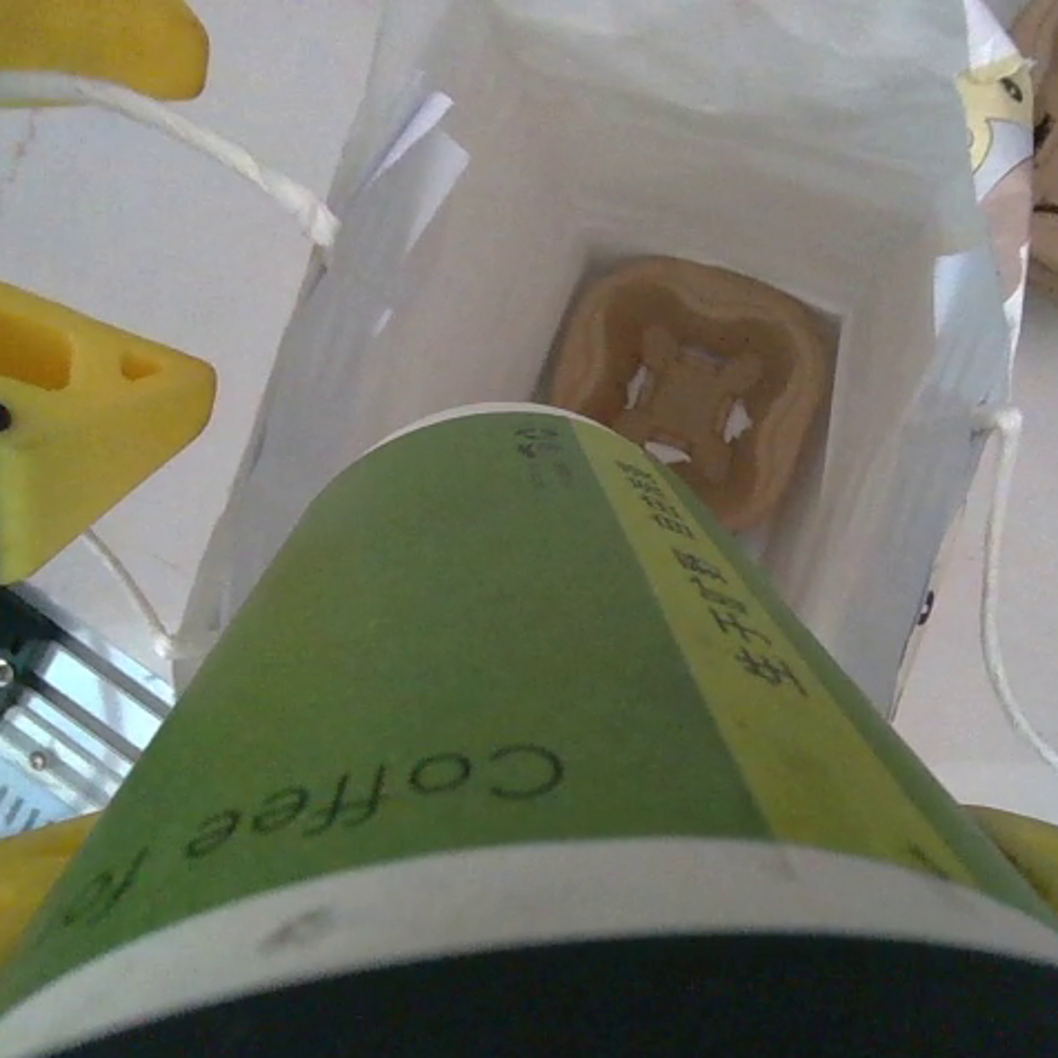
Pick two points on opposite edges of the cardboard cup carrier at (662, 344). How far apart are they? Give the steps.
Actual size ~ 11.5 cm
Opposite edges: (582, 289), (809, 446)
Apparent size = sqrt((809 - 582)**2 + (446 - 289)**2) = 276 px
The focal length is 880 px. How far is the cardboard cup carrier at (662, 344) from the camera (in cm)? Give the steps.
Distance = focal length * actual size / apparent size = 880 * 11.5 / 276 = 36.7 cm
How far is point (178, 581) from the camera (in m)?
0.45
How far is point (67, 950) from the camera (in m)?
0.05
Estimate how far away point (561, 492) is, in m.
0.09
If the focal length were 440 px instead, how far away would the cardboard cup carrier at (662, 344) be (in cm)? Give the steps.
Distance = focal length * actual size / apparent size = 440 * 11.5 / 276 = 18.3 cm
